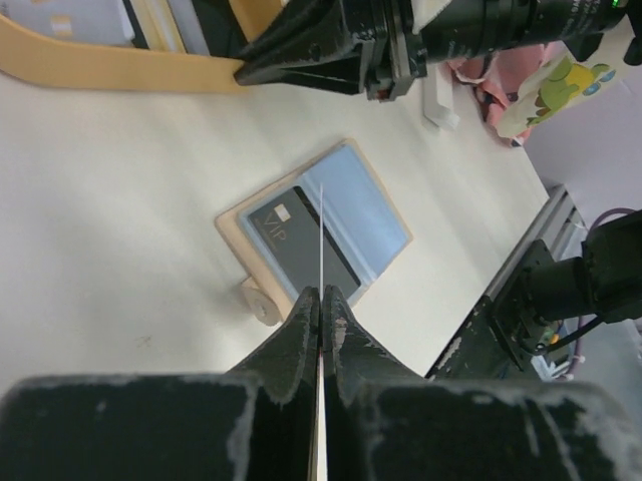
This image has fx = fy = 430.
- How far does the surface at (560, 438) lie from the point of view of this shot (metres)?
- 0.030 metres.
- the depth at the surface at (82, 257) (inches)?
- 8.3 inches.
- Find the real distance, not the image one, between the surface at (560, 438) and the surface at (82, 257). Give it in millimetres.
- 224 millimetres.
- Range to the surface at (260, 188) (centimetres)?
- 29.5 centimetres.
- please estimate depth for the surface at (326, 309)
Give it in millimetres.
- 117 millimetres.
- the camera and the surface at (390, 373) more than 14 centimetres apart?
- No.
